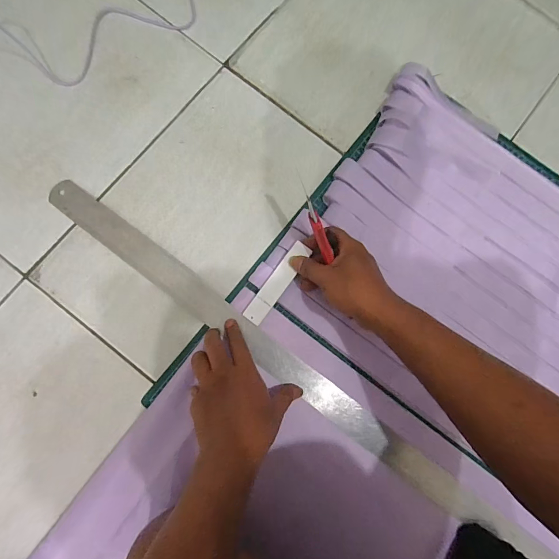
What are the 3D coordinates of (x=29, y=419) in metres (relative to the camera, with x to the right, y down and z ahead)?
(-0.299, 0.168, 0.401)

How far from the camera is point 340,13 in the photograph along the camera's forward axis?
499 millimetres

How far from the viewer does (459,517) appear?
40.3cm

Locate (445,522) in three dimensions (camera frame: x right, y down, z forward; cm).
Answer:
(20.0, 29.3, 40.3)

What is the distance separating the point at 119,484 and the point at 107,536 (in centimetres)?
5.0

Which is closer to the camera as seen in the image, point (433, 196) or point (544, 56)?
point (433, 196)

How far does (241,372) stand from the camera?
0.353 meters

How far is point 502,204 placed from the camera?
46.1 cm

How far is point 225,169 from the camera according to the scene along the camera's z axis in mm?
460

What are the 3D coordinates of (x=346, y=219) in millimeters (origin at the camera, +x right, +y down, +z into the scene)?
(89, -80, 444)

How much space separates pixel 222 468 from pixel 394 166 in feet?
1.343

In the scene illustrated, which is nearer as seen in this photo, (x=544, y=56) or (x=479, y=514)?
(x=479, y=514)

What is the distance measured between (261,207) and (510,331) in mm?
370

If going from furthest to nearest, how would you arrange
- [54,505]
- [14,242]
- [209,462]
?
[14,242], [54,505], [209,462]

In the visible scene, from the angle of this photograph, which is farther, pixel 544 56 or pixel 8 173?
pixel 544 56

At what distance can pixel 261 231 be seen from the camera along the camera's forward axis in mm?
452

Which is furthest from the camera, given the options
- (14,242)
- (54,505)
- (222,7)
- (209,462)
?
(222,7)

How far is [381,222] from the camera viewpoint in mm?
447

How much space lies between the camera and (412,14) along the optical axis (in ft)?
1.653

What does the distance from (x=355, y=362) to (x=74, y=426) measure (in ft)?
1.147

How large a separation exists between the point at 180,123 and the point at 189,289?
9.26 inches

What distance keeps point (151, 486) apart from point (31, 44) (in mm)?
605

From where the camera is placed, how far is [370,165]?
1.471 feet
